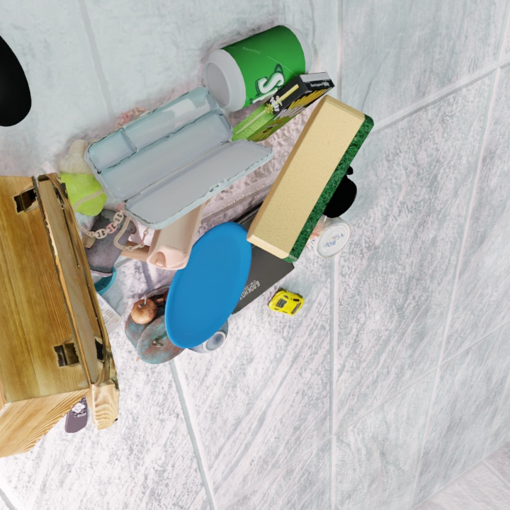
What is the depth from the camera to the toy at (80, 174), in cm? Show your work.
Edge pixels: (71, 144), (96, 215)
True span across the view ≈ 10.5 cm
Span in pixels = sqrt((96 - 71)^2 + (215 - 144)^2) = 75 px
Focal length ≈ 650 px
Distance from the camera = focal length * true span / span in pixels = 650 * 10.5 / 75 = 91.0 cm
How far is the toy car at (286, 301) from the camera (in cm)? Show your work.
Edge pixels: (272, 297), (301, 307)
True span across the view ≈ 6.5 cm
Span in pixels = sqrt((301 - 272)^2 + (307 - 297)^2) = 31 px
Distance from the camera = focal length * true span / span in pixels = 650 * 6.5 / 31 = 136.3 cm
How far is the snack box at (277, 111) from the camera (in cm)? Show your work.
Edge pixels: (234, 140), (325, 72)
True span across the view ≈ 16.9 cm
Span in pixels = sqrt((325 - 234)^2 + (140 - 72)^2) = 114 px
Distance from the camera = focal length * true span / span in pixels = 650 * 16.9 / 114 = 96.4 cm
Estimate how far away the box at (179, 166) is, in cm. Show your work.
Edge pixels: (107, 196), (227, 119)
True span across the view ≈ 19.1 cm
Span in pixels = sqrt((227 - 107)^2 + (196 - 119)^2) = 143 px
Distance from the camera = focal length * true span / span in pixels = 650 * 19.1 / 143 = 86.8 cm
